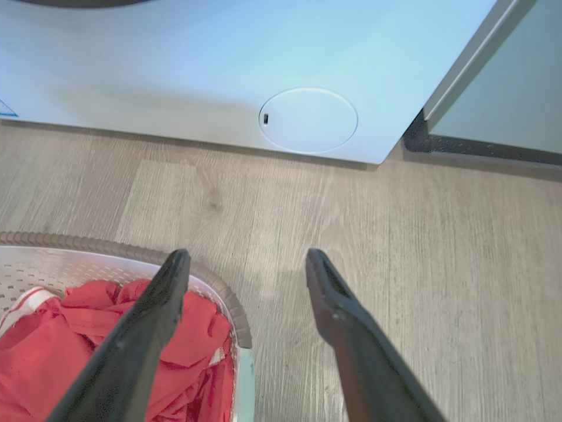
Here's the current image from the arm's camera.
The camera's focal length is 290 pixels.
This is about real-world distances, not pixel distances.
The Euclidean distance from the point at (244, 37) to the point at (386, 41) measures 0.112 m.
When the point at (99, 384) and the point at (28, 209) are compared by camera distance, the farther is the point at (28, 209).
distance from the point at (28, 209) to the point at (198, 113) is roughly 0.287 m
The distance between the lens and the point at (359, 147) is 0.374 m.
